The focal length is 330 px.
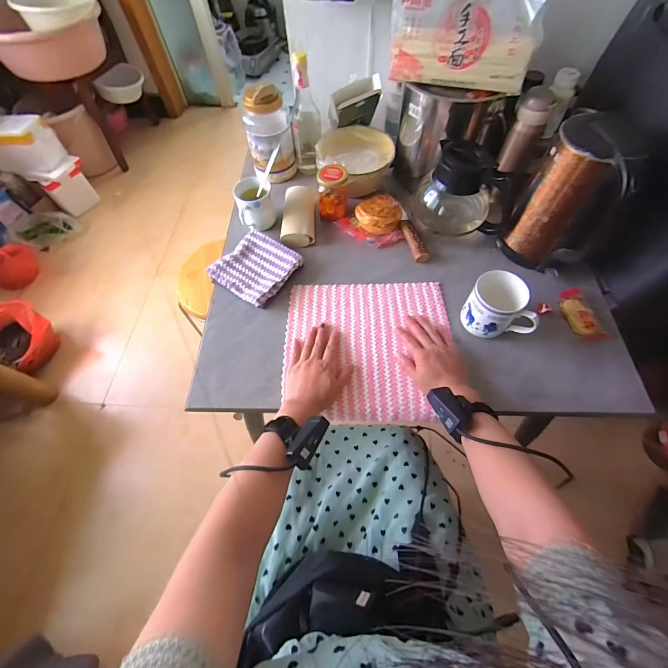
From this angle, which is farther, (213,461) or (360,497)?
(213,461)

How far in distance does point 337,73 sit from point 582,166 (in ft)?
2.047

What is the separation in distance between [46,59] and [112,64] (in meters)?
0.326

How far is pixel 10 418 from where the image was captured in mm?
1153

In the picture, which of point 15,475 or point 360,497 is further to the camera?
point 15,475

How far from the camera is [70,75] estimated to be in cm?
147.0

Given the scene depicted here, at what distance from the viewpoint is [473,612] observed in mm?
467

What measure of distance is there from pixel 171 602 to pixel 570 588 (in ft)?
1.066

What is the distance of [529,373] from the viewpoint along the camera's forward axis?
1.909ft

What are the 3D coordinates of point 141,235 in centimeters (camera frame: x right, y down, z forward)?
(-90.1, -46.2, 155.5)

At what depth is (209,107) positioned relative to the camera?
205.5 centimetres

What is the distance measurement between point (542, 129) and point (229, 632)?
2.863ft

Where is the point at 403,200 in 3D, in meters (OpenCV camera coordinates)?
(0.175, -0.338, 0.840)

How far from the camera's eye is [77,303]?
1391 millimetres

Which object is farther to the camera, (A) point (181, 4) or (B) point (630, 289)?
(A) point (181, 4)

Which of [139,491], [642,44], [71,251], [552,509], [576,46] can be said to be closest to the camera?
[552,509]

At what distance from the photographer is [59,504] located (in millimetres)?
1021

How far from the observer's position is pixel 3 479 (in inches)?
41.89

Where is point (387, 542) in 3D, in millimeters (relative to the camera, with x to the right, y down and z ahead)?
(87, 340, 540)

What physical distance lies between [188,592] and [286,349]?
0.376 metres

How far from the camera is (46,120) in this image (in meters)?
1.417

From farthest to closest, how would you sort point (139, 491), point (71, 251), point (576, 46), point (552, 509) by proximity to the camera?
point (71, 251) → point (139, 491) → point (576, 46) → point (552, 509)

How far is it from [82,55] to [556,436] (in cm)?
258.6
